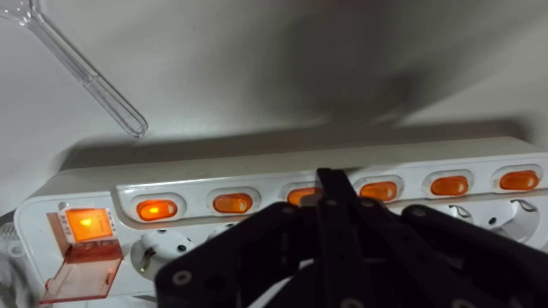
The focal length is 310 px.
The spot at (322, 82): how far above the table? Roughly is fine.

Its height is 0 mm.

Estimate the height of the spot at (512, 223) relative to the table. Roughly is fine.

Its height is 27 mm.

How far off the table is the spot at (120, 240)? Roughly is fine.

Its height is 38 mm.

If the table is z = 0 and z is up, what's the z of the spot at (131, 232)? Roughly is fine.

It's 38 mm up.

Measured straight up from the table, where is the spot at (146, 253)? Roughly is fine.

Its height is 27 mm.

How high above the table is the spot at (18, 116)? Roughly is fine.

Its height is 0 mm.

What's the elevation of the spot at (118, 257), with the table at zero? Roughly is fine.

It's 40 mm up.

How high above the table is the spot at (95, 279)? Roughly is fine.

It's 54 mm up.

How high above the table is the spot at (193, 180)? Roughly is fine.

It's 35 mm up.

